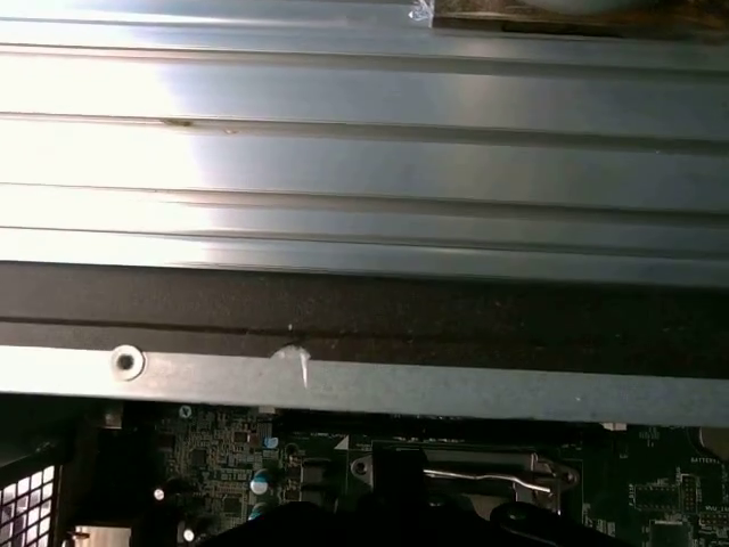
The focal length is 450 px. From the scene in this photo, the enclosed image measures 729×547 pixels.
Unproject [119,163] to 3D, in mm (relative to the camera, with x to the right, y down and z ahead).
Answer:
(-135, -64, 246)

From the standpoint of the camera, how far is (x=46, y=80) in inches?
9.49

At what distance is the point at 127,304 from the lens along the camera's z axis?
63mm

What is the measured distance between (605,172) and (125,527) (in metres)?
0.279

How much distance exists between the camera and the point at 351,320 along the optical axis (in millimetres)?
62

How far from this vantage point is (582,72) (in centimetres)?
24.0

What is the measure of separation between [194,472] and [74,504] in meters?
0.046

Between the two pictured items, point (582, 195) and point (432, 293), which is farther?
point (582, 195)

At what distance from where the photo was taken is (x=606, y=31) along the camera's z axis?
0.786ft

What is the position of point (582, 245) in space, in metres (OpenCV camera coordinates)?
(0.117, -0.018, 0.241)

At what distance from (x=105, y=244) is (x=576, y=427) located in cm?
26.1

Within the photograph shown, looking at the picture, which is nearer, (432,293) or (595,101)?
(432,293)

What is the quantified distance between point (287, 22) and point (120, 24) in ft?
0.297

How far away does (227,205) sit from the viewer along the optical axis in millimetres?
250

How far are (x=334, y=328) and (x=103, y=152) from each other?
0.243m

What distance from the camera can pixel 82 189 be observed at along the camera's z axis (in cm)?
24.8

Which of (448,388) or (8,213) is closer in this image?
(448,388)

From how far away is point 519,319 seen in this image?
2.42 inches

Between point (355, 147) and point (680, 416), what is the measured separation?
0.209 metres

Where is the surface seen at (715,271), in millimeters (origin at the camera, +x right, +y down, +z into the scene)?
(184, -4, 233)

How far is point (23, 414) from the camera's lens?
0.404ft
